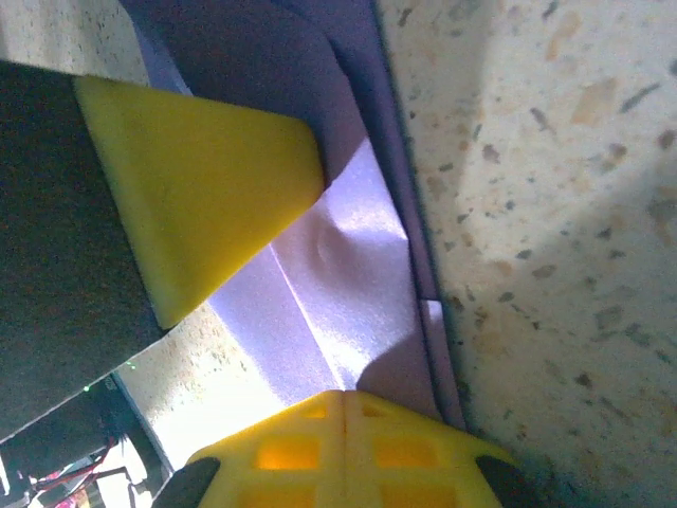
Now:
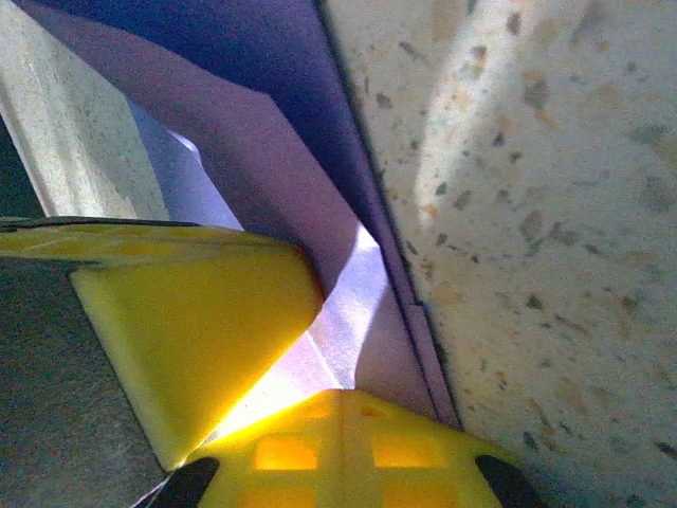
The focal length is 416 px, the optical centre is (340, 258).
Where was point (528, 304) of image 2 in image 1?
[577, 379]
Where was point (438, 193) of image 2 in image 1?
[519, 256]
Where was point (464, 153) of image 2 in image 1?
[563, 232]
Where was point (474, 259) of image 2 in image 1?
[535, 325]
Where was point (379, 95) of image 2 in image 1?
[487, 147]
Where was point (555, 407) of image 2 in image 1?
[569, 469]
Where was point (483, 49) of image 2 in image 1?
[623, 149]
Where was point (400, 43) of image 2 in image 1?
[532, 109]
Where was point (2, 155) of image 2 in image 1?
out of view
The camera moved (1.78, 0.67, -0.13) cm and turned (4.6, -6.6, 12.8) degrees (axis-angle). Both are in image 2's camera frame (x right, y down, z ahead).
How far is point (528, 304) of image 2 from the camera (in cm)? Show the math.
In image 1: (577, 379)
Lens distortion: small
Without the rotation = (577, 379) rotated by (-4.6, 6.6, -12.8) degrees = (680, 360)
Disparity in x = 680 - 528 = 152 px
Pixels from centre = 680 - 340 = 340 px
Depth = (focal length × move right - pixels from centre × move ahead) / disparity = (416 × 1.78 - 340 × (-0.13)) / 152 = (740.48 - (-44.2)) / 152 = 784.68 / 152 = 5.2 cm
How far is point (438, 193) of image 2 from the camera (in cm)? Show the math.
In image 1: (519, 256)
Lens distortion: small
Without the rotation = (519, 256) rotated by (-4.6, 6.6, -12.8) degrees = (577, 243)
Disparity in x = 577 - 438 = 139 px
Pixels from centre = 577 - 340 = 237 px
Depth = (focal length × move right - pixels from centre × move ahead) / disparity = (416 × 1.78 - 237 × (-0.13)) / 139 = (740.48 - (-30.81)) / 139 = 771.29 / 139 = 5.5 cm
